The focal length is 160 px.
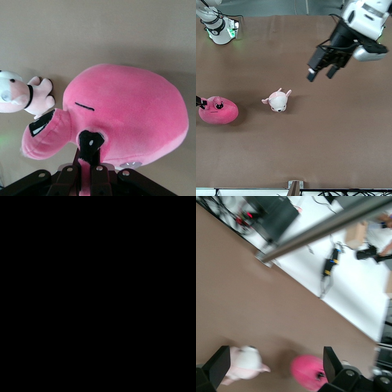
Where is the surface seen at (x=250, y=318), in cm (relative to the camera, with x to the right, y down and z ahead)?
(-19.8, 11.0, 70.9)

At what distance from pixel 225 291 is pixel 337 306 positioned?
0.725 metres

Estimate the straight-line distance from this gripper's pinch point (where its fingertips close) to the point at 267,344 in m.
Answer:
0.627

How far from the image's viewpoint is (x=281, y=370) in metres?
0.792

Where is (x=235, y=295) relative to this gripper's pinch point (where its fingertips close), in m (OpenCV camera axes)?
(-0.236, -0.058, 0.510)

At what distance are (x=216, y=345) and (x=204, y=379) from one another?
0.609 meters

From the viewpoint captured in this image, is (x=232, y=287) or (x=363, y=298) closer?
(x=232, y=287)

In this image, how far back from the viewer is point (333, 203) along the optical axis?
109.1 cm

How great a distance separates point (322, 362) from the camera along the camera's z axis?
690 millimetres

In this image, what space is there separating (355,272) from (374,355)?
0.709 meters

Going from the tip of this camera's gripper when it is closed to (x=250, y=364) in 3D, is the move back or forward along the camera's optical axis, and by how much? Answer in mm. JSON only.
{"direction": "forward", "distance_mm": 356}

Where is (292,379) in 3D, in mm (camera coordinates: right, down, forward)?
(-8, 451, 829)

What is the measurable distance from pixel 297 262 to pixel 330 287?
0.296 meters

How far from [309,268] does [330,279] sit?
18.5 cm

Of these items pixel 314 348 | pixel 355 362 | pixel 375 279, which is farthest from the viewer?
pixel 375 279

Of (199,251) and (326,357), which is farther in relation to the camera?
(199,251)

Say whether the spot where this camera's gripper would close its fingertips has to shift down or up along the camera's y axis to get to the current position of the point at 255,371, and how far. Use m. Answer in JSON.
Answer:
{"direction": "down", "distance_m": 0.202}

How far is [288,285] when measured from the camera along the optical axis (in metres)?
0.845

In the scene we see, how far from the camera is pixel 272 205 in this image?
69.0cm

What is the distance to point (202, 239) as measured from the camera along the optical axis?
1.988ft

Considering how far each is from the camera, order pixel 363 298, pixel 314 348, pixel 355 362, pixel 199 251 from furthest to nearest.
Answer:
pixel 363 298
pixel 355 362
pixel 314 348
pixel 199 251

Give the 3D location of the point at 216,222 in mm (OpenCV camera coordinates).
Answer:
(-320, -298, 642)

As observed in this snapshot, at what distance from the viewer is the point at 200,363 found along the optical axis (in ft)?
1.906

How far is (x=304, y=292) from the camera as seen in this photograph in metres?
0.912

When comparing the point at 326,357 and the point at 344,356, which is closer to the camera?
the point at 326,357

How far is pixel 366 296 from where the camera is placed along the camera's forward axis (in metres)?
1.299

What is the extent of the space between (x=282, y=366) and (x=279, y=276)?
46.1cm
